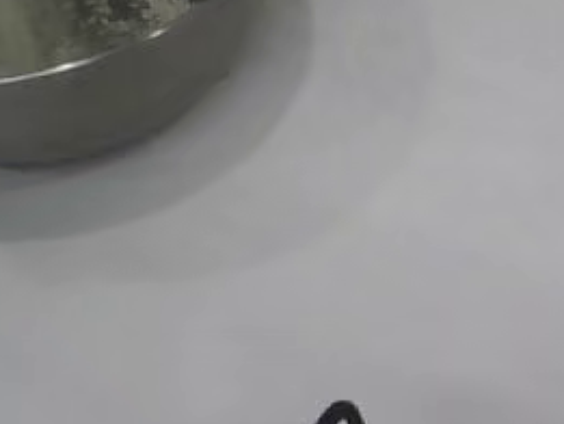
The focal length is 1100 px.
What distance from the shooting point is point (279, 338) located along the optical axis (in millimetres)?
359

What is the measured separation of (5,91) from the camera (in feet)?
1.105

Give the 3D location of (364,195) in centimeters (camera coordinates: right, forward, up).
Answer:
(2.9, 39.2, 0.6)

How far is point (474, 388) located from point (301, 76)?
148 mm

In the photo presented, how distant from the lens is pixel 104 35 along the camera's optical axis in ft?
1.471

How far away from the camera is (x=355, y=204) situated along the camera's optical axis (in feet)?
1.278

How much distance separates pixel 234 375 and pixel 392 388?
5.0cm

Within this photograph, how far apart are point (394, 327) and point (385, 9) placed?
149 millimetres

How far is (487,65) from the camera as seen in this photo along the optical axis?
1.392 feet

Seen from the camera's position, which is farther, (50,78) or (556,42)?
(556,42)

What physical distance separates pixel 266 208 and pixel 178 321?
52 mm

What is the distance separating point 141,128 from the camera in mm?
389

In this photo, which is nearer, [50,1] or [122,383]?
[122,383]

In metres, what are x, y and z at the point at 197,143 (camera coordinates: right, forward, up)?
(-0.030, 0.413, 0.025)

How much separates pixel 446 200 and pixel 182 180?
9.4cm

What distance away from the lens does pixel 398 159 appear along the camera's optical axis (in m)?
0.401

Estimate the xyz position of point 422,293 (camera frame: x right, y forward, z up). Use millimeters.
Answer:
(46, 364, -27)

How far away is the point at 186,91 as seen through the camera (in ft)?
1.257

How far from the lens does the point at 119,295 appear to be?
1.231 ft

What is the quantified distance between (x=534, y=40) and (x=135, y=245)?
174 mm

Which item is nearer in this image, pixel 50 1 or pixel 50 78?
pixel 50 78
